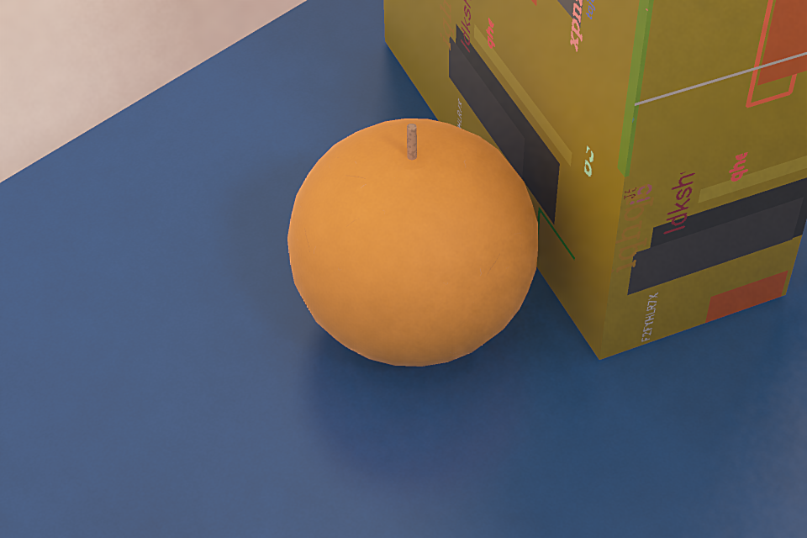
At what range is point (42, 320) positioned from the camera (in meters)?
0.404

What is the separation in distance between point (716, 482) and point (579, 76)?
11.1cm

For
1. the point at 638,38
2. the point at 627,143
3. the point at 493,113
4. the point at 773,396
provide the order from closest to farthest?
1. the point at 638,38
2. the point at 627,143
3. the point at 773,396
4. the point at 493,113

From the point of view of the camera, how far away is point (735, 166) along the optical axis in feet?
1.159

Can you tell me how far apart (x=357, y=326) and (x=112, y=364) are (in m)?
0.079

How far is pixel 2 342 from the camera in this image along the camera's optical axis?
39.9 centimetres

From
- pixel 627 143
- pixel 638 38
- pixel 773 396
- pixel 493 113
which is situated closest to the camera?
pixel 638 38

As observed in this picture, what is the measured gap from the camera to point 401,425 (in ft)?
1.235

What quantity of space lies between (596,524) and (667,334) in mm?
67

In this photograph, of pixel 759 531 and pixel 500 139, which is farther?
pixel 500 139

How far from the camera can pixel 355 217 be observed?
35.0 centimetres

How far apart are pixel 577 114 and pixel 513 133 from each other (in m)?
0.048

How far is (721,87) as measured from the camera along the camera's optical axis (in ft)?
1.084

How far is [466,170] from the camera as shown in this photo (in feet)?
1.168

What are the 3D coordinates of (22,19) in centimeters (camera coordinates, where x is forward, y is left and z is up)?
(57.5, 15.7, 10.3)

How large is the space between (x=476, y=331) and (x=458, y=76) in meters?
0.101

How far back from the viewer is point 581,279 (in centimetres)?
38.5

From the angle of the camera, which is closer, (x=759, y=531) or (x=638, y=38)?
(x=638, y=38)

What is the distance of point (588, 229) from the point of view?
1.212ft

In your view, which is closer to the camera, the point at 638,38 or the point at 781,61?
the point at 638,38

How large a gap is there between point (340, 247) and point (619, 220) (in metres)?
0.071

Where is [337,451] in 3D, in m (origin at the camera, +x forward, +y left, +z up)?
(0.371, 0.018, -0.049)

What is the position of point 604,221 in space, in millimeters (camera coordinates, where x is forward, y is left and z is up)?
(358, -52, 12)
